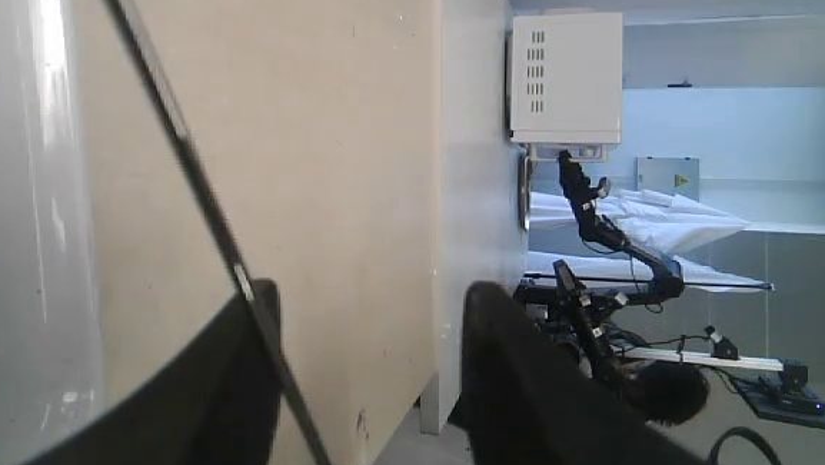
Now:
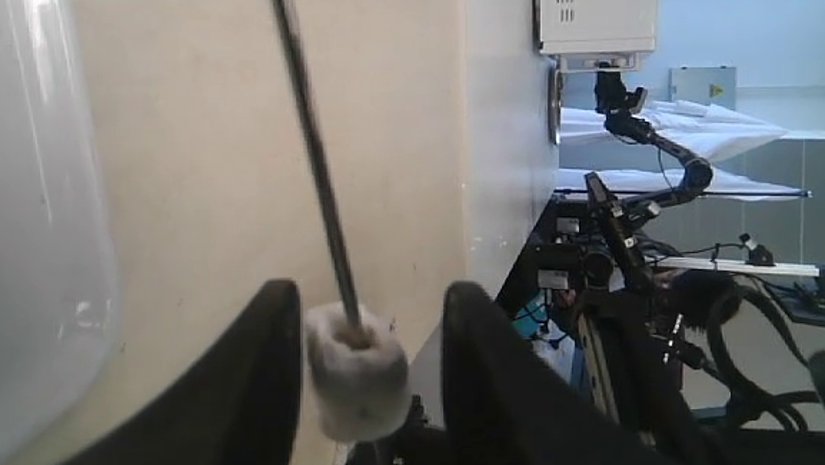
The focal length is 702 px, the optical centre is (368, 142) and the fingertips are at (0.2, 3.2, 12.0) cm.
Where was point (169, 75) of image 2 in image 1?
[165, 167]
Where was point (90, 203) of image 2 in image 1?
[83, 290]
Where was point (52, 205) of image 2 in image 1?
[47, 294]
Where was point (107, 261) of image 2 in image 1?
[95, 346]
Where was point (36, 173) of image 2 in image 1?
[35, 264]
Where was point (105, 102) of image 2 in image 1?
[104, 195]
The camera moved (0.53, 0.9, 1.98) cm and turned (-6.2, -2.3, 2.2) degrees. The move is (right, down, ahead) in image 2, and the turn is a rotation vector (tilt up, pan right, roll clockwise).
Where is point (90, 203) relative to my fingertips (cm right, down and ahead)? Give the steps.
In image 1: (83, 290)
Lens distortion: small
Corrected for the turn = (83, 290) rotated by (6.2, 2.3, -2.2) degrees = (124, 220)
Shift in x = 124 - 90 = 34 px
Pixels from centre = 124 - 368 = -244 px
Depth = (focal length * move right - pixels from centre * move ahead) / shift = (702 * 0.53 - (-244) * 1.98) / 34 = (372.06 - (-483.12)) / 34 = 855.18 / 34 = 25.2 cm
Right of the camera = (x - centre x) * depth / focal length = (90 - 368) * 25.2 / 702 = -10.0 cm
Down from the camera = (y - centre y) * depth / focal length = (203 - 142) * 25.2 / 702 = 2.2 cm
Offset = (right, down, depth) - fingertips = (-10.0, 2.2, 25.2) - (0.2, 3.2, 12.0) = (-10.2, -1.0, 13.2) cm
Between the fingers? no
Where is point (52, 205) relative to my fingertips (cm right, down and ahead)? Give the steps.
In image 1: (47, 294)
Lens distortion: small
Corrected for the turn = (47, 294) rotated by (6.2, 2.3, -2.2) degrees = (90, 225)
Shift in x = 90 - 52 = 38 px
Pixels from centre = 90 - 368 = -278 px
Depth = (focal length * move right - pixels from centre * move ahead) / shift = (702 * 0.53 - (-278) * 1.98) / 38 = (372.06 - (-550.44)) / 38 = 922.5 / 38 = 24.3 cm
Right of the camera = (x - centre x) * depth / focal length = (52 - 368) * 24.3 / 702 = -10.9 cm
Down from the camera = (y - centre y) * depth / focal length = (205 - 142) * 24.3 / 702 = 2.2 cm
Offset = (right, down, depth) - fingertips = (-10.9, 2.2, 24.3) - (0.2, 3.2, 12.0) = (-11.1, -1.0, 12.3) cm
Between the fingers? no
